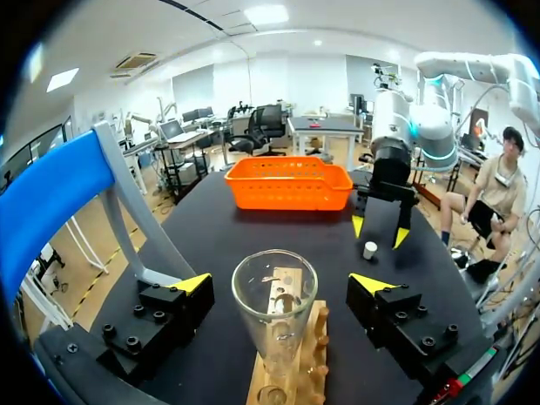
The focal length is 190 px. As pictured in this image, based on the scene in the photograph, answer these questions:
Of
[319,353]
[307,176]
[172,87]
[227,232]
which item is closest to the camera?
[319,353]

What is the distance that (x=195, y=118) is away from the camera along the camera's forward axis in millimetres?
4969

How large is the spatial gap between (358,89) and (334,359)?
558.3 centimetres

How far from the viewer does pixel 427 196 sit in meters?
1.793

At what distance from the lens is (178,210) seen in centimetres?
47.6

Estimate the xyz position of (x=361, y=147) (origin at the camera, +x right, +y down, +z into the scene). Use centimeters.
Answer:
(210.6, -129.1, 377.5)

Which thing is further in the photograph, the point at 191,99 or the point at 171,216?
the point at 191,99

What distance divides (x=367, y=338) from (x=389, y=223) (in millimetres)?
277

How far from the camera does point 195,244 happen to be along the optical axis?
0.356 meters

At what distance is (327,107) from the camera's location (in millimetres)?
4425

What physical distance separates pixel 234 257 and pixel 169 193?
2.484 metres

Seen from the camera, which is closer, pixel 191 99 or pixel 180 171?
pixel 180 171

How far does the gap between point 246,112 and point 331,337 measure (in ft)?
15.140

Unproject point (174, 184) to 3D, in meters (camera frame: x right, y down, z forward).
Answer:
(-1.277, -0.252, 2.239)

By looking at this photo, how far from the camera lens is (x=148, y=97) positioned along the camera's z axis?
3915 mm

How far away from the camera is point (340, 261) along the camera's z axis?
29.1 centimetres

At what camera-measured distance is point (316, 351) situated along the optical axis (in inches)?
5.56
